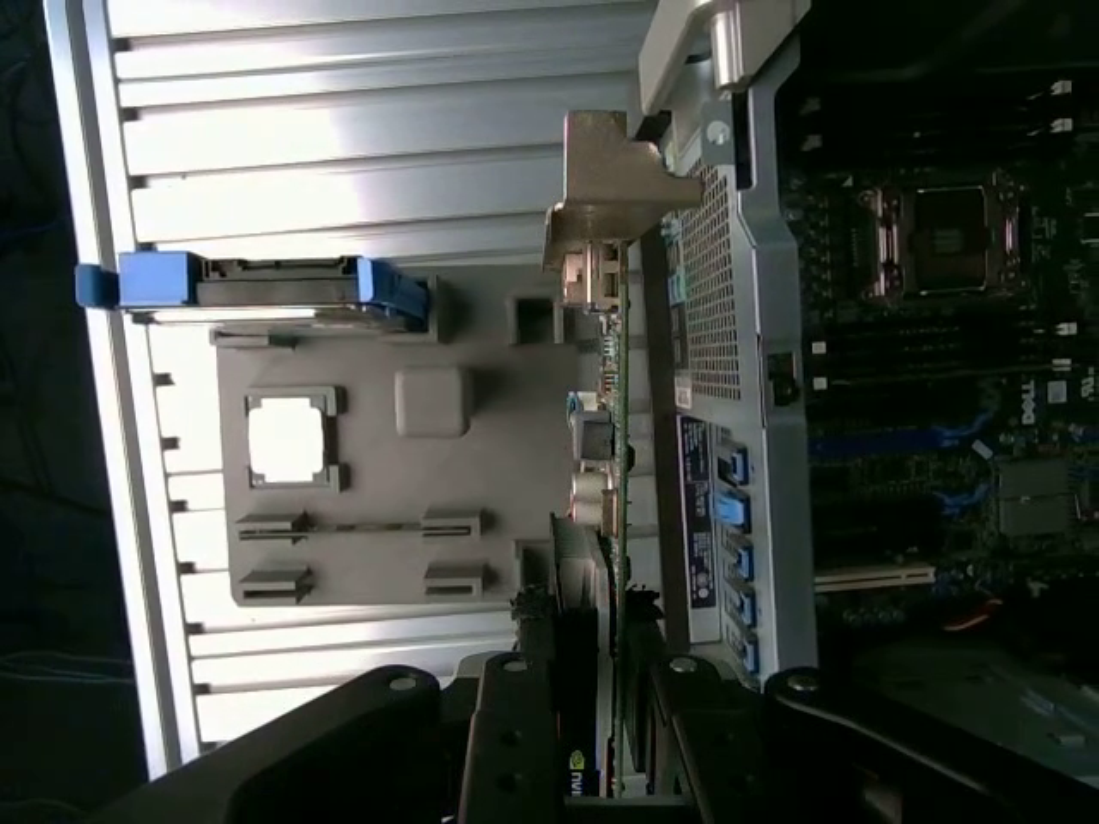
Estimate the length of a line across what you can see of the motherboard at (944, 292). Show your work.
Physical size ≈ 30.5 cm
Opposite edges: (938, 82), (953, 597)
Size in the image = √((953 − 938)² + (597 − 82)²) = 515 px
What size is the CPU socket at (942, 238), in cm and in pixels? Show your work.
Physical size ≈ 8.5 cm
Opposite edges: (875, 245), (1017, 232)
Size in the image = √((1017 − 875)² + (245 − 232)²) = 143 px
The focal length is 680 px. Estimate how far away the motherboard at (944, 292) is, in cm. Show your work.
Depth = focal length × physical size / size in the image = 680 × 30.5 / 515 = 40.3 cm
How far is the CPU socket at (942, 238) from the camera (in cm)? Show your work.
Depth = focal length × physical size / size in the image = 680 × 8.5 / 143 = 40.4 cm
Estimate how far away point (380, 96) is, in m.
0.40
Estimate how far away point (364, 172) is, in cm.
40.8
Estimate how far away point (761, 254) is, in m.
0.25
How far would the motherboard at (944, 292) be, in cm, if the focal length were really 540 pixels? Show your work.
Depth = focal length × physical size / size in the image = 540 × 30.5 / 515 = 32.0 cm
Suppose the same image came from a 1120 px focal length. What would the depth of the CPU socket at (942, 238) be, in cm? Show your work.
Depth = focal length × physical size / size in the image = 1120 × 8.5 / 143 = 66.6 cm
